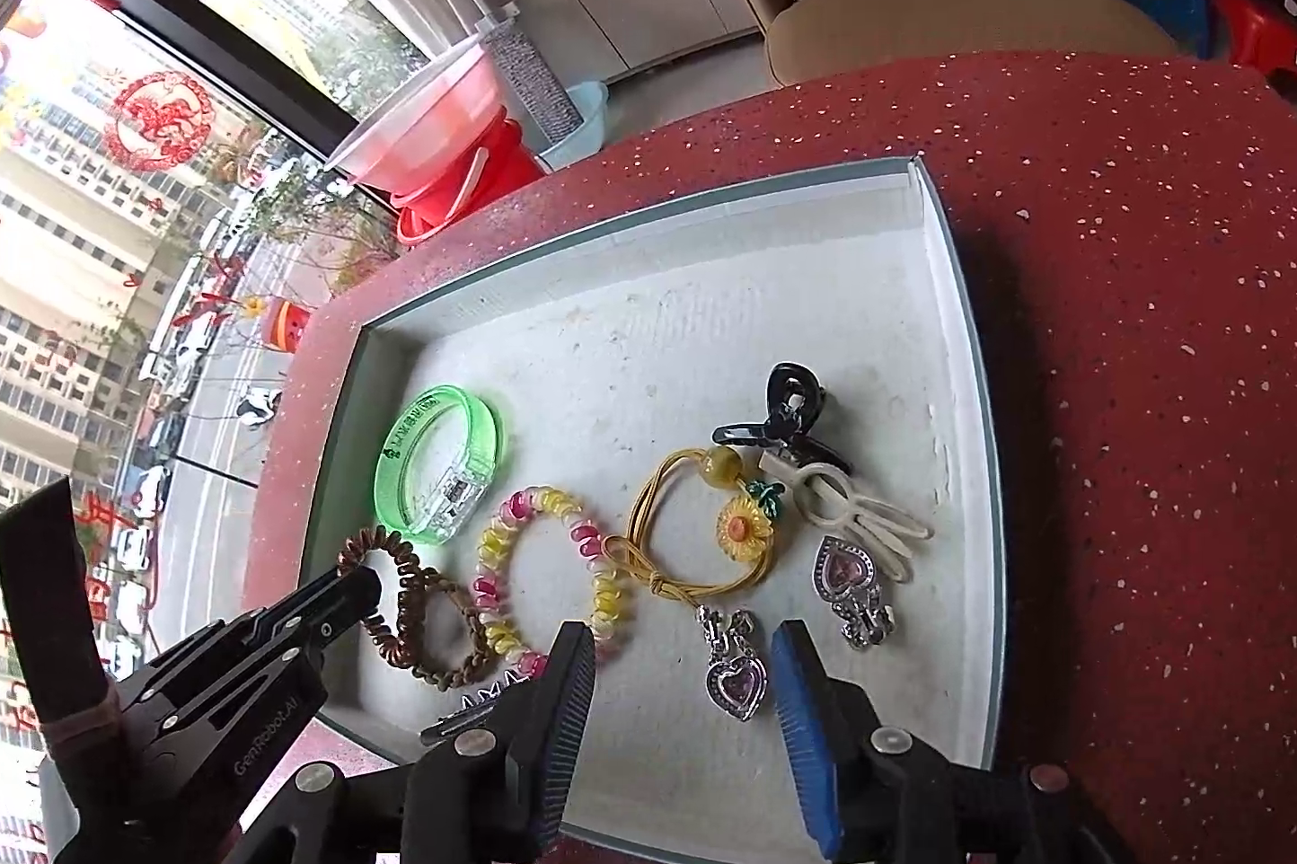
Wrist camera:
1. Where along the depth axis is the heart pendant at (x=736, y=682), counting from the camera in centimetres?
As far as I can tell, the heart pendant at (x=736, y=682) is 15.7 cm from the camera.
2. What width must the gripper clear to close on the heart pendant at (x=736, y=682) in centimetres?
The true width of the heart pendant at (x=736, y=682) is 1.8 cm.
